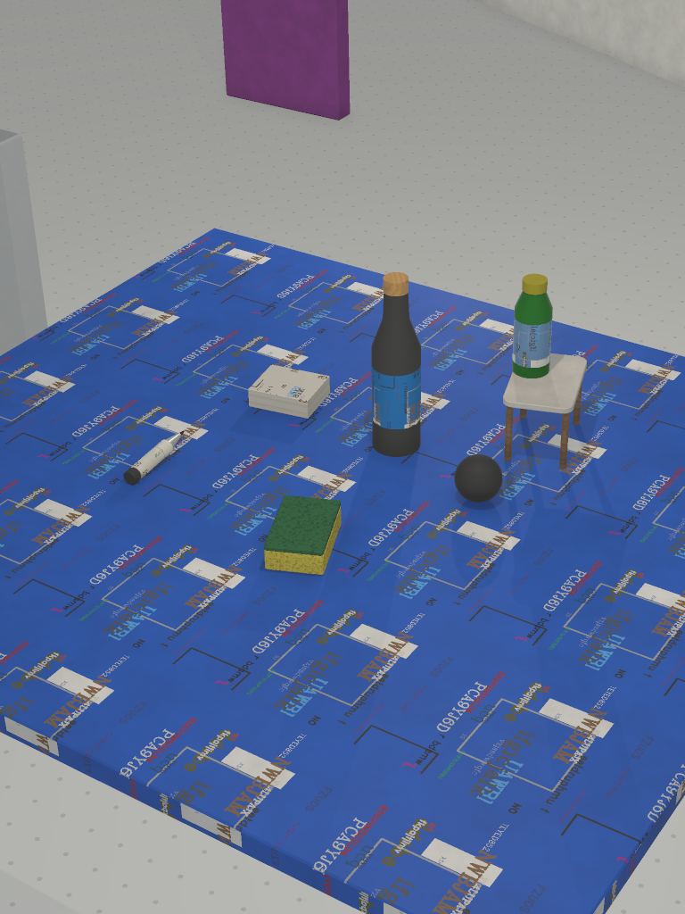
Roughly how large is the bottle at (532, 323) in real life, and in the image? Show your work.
Physical size ≈ 12.9 cm
Edge pixels: (530, 378), (535, 274)
Size in the image = sqrt((535 - 530)^2 + (378 - 274)^2) = 104 px
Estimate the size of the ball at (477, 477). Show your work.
Physical size ≈ 5.5 cm
Edge pixels: (461, 461), (495, 495)
Size in the image = sqrt((495 - 461)^2 + (495 - 461)^2) = 48 px
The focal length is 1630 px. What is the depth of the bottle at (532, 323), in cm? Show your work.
Depth = focal length * physical size / size in the image = 1630 * 12.9 / 104 = 202.2 cm
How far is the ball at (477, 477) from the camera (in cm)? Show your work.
Depth = focal length * physical size / size in the image = 1630 * 5.5 / 48 = 186.8 cm
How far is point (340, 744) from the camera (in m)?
1.58
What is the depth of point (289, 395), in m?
2.09
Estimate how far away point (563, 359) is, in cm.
202.3
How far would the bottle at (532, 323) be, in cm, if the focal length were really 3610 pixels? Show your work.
Depth = focal length * physical size / size in the image = 3610 * 12.9 / 104 = 447.8 cm
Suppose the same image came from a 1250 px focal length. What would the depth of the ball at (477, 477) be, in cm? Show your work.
Depth = focal length * physical size / size in the image = 1250 * 5.5 / 48 = 143.2 cm
